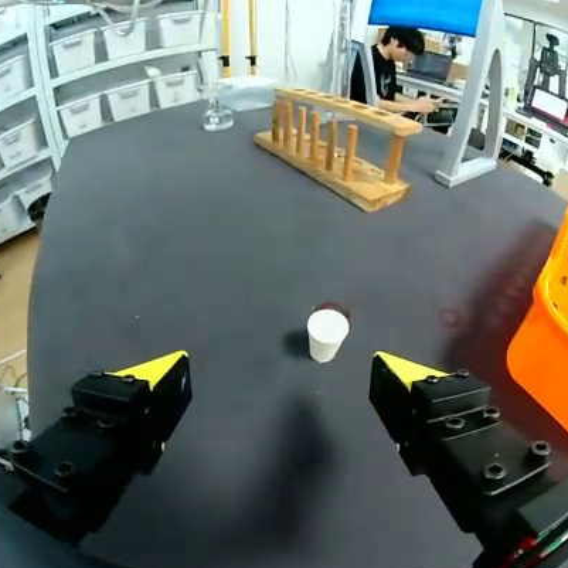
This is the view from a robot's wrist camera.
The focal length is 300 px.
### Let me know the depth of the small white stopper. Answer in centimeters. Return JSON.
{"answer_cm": 14.6}

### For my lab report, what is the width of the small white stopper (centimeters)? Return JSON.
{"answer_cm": 2.0}

